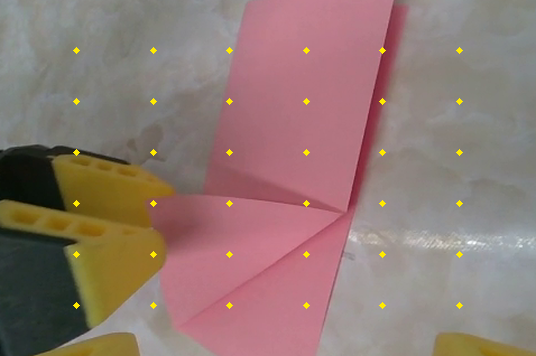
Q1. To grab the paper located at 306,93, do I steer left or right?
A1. For the paper located at 306,93, it's right.

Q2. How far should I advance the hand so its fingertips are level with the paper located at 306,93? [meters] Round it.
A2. Something like 0.15 metres.

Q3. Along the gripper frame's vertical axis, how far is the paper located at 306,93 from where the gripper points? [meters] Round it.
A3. Move 0.02 metres up.

